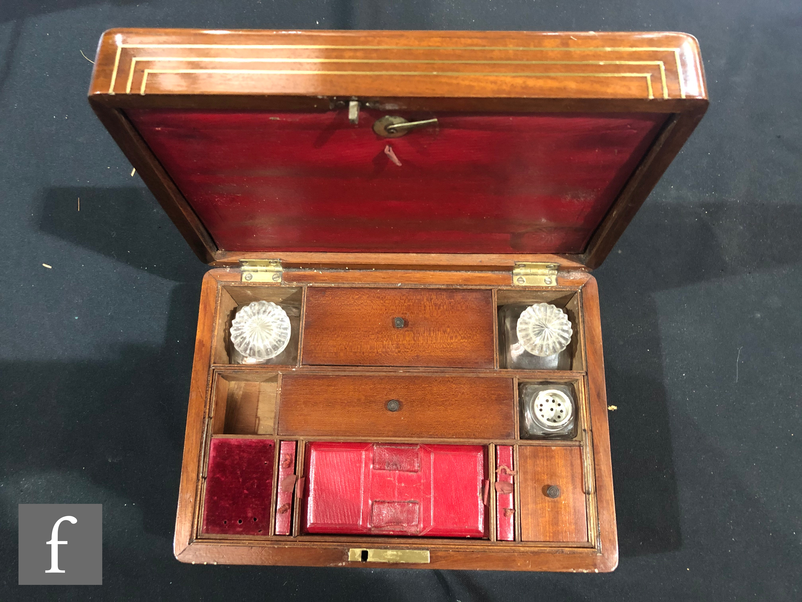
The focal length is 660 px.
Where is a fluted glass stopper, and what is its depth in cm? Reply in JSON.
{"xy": [261, 330], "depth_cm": 45.1}
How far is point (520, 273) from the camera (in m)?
0.46
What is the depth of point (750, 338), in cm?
56.0
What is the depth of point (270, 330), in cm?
45.2
